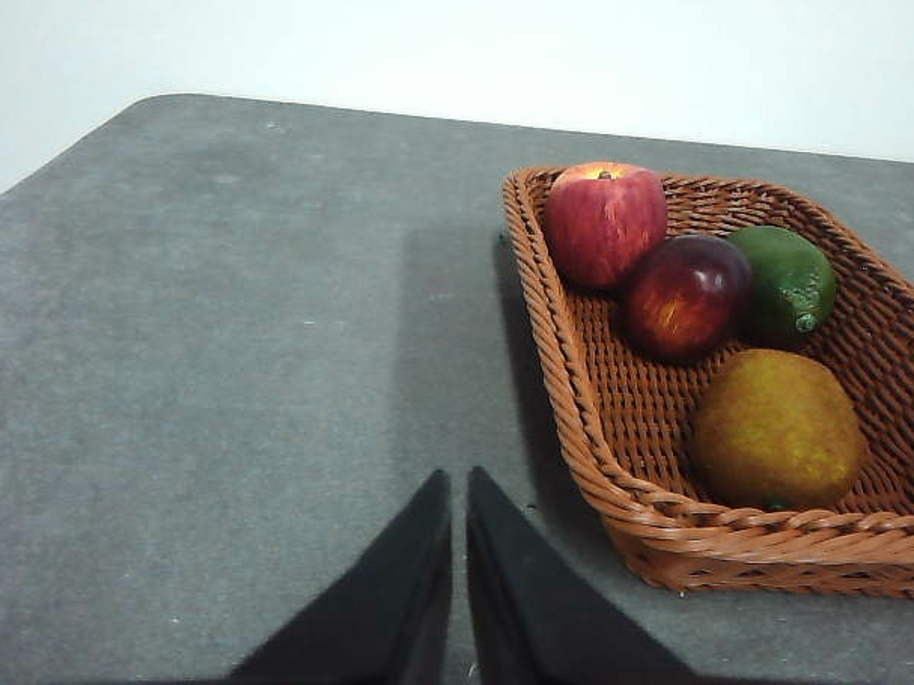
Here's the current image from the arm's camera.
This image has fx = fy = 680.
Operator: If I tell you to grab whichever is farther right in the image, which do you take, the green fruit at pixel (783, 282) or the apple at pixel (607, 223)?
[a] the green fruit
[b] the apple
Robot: a
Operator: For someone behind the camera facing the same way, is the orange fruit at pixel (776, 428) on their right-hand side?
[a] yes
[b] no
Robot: a
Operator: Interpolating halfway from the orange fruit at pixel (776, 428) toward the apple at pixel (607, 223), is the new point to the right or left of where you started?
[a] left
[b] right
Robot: a
